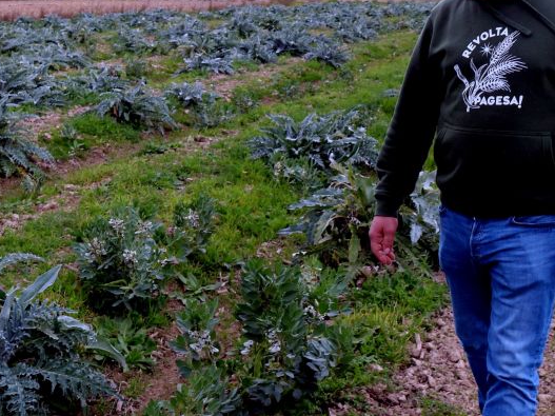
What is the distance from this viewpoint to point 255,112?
11.8m

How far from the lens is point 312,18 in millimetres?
28109

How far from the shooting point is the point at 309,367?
13.5ft

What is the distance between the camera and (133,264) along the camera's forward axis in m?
5.02

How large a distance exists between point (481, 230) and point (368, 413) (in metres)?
1.65

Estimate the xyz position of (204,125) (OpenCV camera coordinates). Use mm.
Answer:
(-1022, -1147, 10692)

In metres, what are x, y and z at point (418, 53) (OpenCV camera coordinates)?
(0.57, -0.64, 3.29)

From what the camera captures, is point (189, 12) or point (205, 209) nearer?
point (205, 209)

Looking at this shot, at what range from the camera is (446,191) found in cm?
315

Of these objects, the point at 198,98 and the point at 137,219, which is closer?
the point at 137,219

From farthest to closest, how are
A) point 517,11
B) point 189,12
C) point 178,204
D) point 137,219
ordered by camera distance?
point 189,12 > point 178,204 > point 137,219 > point 517,11

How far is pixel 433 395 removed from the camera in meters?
4.52

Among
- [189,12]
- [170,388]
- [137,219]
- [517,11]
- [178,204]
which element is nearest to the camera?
[517,11]

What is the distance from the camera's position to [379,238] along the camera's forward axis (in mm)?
3604

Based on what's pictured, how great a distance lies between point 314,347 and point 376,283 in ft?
6.31

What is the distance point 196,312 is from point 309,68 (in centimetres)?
1253

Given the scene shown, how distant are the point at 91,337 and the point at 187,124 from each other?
7.36 meters

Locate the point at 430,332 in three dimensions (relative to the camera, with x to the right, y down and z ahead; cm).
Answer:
(100, 82, 531)

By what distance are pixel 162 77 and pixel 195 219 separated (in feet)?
29.5

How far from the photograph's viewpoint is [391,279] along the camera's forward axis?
19.7 feet

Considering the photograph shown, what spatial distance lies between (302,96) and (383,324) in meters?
8.65

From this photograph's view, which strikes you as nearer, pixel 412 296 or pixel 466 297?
pixel 466 297

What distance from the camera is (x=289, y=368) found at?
4.03 m
